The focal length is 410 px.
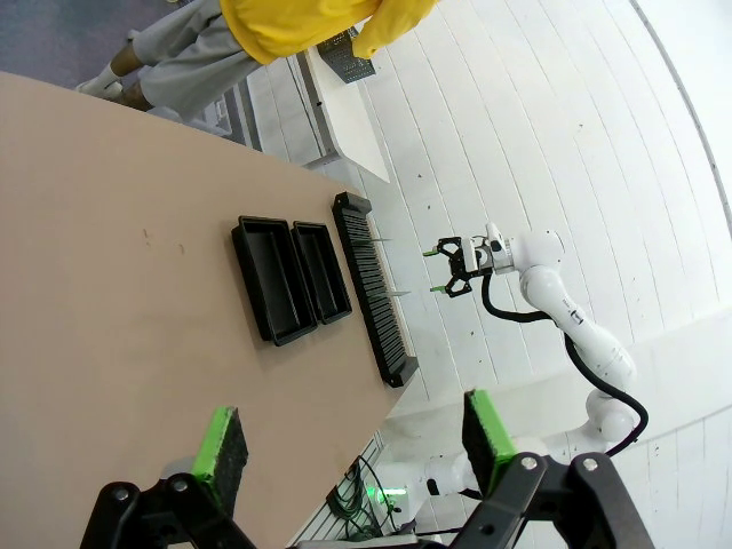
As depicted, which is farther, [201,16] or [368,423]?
[201,16]

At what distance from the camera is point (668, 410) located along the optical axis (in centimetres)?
162.2

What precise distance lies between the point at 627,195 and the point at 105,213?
2140mm

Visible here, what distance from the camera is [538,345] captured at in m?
1.94

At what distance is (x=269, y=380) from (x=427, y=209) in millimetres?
1687

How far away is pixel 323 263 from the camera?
0.82m

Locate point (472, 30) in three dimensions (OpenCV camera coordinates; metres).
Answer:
(0.604, -1.387, 1.957)

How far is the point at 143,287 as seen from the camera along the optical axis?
0.39 metres

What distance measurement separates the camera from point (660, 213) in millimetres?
1696

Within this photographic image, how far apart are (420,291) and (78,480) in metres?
1.96

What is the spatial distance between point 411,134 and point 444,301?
0.90 meters

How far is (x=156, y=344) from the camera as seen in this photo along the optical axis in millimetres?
388

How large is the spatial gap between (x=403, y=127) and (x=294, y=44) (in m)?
1.14

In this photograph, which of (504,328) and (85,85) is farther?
(504,328)

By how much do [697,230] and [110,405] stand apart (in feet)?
7.73

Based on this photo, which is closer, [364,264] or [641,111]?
[364,264]

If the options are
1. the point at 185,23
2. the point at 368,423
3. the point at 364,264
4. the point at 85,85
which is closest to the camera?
the point at 368,423

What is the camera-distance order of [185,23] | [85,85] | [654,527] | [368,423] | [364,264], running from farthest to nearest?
[654,527] → [85,85] → [185,23] → [364,264] → [368,423]

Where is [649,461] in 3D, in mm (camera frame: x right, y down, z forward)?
(1497, 954, 1661)

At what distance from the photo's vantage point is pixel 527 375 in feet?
6.41

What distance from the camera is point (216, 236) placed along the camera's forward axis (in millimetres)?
539

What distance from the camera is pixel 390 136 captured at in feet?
7.04

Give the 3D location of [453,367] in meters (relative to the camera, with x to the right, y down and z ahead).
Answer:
(0.466, 0.459, 2.098)
